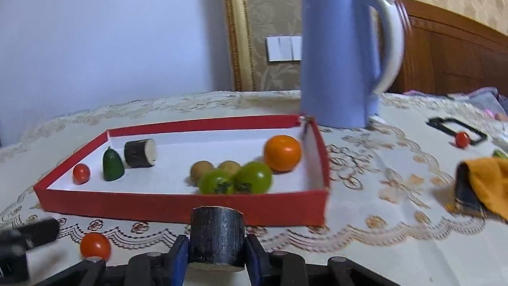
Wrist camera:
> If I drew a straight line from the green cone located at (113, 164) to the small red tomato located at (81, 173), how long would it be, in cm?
I'd say 5.0 cm.
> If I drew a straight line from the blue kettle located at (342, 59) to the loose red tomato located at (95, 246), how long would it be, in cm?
I'd say 40.2 cm.
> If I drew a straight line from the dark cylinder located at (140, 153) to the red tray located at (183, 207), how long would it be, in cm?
I'd say 13.5 cm.
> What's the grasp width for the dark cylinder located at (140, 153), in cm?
That'd be about 4.3 cm.
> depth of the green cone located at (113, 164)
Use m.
The camera is 0.321 m from the green cone located at (113, 164).
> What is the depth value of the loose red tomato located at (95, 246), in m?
That's 0.196 m.
